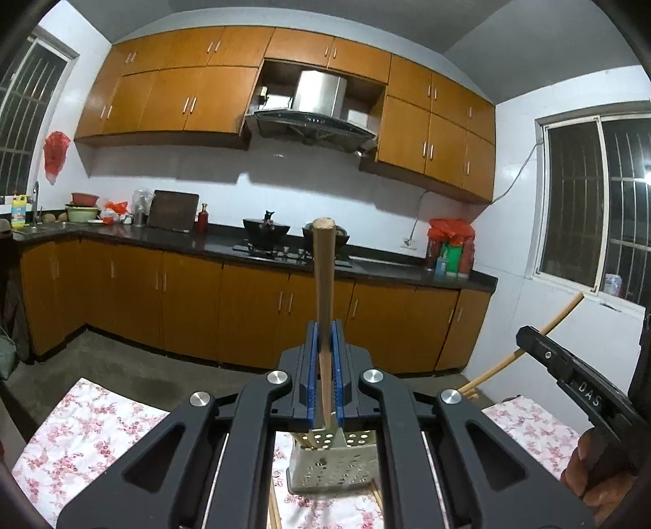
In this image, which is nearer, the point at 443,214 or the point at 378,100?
the point at 378,100

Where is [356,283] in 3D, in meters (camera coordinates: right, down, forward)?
(0.185, 0.115, 1.470)

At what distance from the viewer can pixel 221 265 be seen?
1.315m

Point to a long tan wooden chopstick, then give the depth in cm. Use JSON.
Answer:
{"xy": [323, 285], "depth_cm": 9.5}

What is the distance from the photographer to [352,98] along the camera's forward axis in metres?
1.769

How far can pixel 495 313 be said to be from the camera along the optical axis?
5.306 ft

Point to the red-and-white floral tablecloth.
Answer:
(93, 423)

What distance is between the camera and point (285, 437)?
381 mm

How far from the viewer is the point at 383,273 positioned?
5.161ft

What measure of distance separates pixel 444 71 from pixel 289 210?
186.6 cm

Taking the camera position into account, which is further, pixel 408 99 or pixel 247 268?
pixel 408 99

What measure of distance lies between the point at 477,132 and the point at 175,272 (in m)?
2.502

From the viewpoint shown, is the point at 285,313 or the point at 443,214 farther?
the point at 443,214

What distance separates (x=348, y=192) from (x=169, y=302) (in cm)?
152.4

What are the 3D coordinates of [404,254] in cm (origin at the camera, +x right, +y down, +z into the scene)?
(68.9, -8.8, 210.5)

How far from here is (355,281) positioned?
1467 mm

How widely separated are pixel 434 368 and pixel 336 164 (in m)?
1.792

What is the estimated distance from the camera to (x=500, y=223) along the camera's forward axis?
168.4 cm

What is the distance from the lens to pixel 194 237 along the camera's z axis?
5.066 feet
